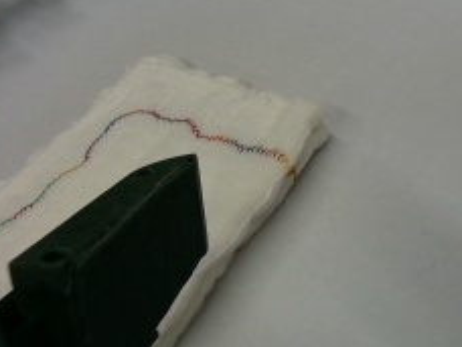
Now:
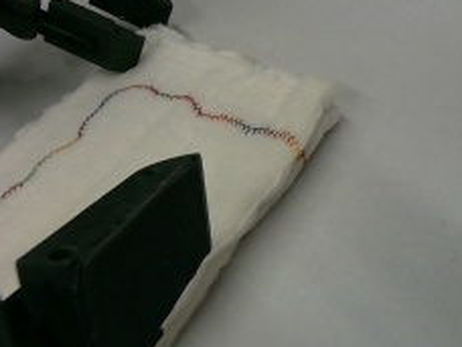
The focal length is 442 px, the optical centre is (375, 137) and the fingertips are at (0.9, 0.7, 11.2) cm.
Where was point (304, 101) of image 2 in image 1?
[294, 121]
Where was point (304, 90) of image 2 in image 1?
[295, 110]
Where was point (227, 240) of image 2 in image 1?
[222, 251]
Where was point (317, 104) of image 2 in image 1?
[306, 123]
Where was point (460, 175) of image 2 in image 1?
[441, 187]
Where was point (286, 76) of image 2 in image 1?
[278, 98]
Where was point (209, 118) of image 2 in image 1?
[207, 139]
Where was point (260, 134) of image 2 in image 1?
[253, 153]
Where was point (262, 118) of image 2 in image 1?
[255, 138]
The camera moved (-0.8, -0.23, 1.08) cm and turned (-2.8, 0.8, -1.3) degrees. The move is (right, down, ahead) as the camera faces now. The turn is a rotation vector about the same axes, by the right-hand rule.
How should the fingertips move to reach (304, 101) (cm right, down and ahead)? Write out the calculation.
Same point in image 1: (294, 121)
Lens distortion: small
With the camera's turn undone = (294, 121) rotated by (2.8, -0.8, 1.3) degrees = (288, 97)
Shift in x = 288 - 304 = -16 px
Pixels from centre = 288 - 375 = -87 px
Depth = (focal length * move right - pixels from centre * move ahead) / shift = (442 * (-0.8) - (-87) * 1.08) / (-16) = (-353.6 - (-93.96)) / (-16) = -259.64 / (-16) = 16.2 cm
Right of the camera = (x - centre x) * depth / focal length = (304 - 375) * 16.2 / 442 = -2.6 cm
Down from the camera = (y - centre y) * depth / focal length = (101 - 137) * 16.2 / 442 = -1.3 cm
Offset = (right, down, depth) - fingertips = (-2.6, -1.3, 16.2) - (0.9, 0.7, 11.2) = (-3.5, -2.0, 5.0) cm
Is that point where the fingertips would close? no
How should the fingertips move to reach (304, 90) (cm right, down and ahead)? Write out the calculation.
Same point in image 1: (295, 110)
Lens distortion: small
With the camera's turn undone = (295, 110) rotated by (2.8, -0.8, 1.3) degrees = (289, 86)
Shift in x = 289 - 304 = -15 px
Pixels from centre = 289 - 375 = -86 px
Depth = (focal length * move right - pixels from centre * move ahead) / shift = (442 * (-0.8) - (-86) * 1.08) / (-15) = (-353.6 - (-92.88)) / (-15) = -260.72 / (-15) = 17.4 cm
Right of the camera = (x - centre x) * depth / focal length = (304 - 375) * 17.4 / 442 = -2.8 cm
Down from the camera = (y - centre y) * depth / focal length = (90 - 137) * 17.4 / 442 = -1.9 cm
Offset = (right, down, depth) - fingertips = (-2.8, -1.9, 17.4) - (0.9, 0.7, 11.2) = (-3.7, -2.6, 6.2) cm
Is that point where the fingertips would close? no
